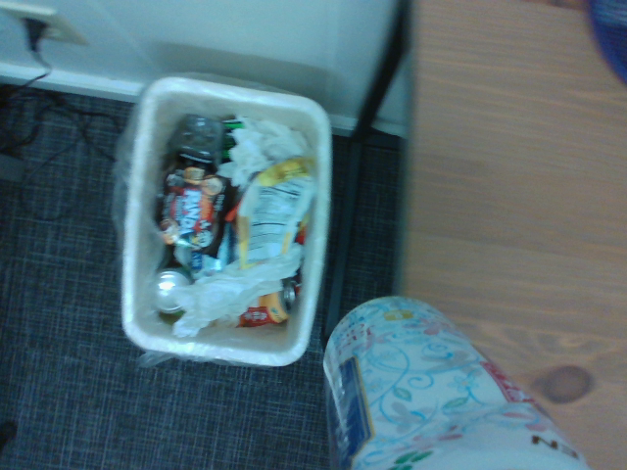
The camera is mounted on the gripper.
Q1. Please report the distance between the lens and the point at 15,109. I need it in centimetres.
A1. 107.4 centimetres.

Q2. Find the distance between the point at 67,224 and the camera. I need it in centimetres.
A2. 107.2 centimetres.

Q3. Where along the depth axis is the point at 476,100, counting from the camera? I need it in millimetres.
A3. 330 millimetres.

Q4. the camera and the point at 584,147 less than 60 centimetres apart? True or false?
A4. True.

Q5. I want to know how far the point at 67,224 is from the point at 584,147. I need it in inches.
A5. 37.3 inches.

